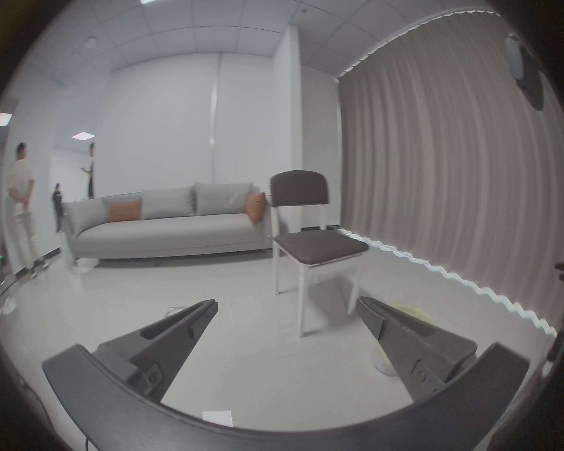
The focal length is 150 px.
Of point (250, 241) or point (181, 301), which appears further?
point (250, 241)

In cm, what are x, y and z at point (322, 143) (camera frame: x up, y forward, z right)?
(136.6, 226.0, 65.8)

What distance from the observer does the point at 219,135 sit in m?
1.78

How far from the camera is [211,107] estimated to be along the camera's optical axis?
5.408ft

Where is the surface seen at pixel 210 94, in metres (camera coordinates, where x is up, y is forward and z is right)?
(1.870, 1.589, -1.012)

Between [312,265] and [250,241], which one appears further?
[250,241]

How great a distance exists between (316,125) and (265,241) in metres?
2.06

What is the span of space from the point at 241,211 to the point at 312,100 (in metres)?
2.15

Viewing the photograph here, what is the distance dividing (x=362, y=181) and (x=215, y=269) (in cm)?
221.2

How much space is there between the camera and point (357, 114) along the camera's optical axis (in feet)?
6.11

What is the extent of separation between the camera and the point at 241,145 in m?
1.90

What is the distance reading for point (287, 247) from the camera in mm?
688

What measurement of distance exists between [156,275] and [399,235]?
2599mm

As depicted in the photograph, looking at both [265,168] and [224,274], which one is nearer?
[224,274]

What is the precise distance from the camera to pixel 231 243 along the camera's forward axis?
1.36 m

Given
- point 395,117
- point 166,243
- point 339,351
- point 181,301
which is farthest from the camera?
point 395,117

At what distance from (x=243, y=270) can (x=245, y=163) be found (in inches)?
56.95

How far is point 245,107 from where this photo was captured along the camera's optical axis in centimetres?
177.6

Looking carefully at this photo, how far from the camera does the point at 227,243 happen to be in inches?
53.03

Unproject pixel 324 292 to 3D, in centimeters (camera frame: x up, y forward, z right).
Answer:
(-46.2, 100.3, 29.6)

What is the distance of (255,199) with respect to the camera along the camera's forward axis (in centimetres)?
133.4

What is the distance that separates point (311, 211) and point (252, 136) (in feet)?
4.72

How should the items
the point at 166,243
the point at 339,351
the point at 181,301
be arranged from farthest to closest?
the point at 166,243, the point at 181,301, the point at 339,351
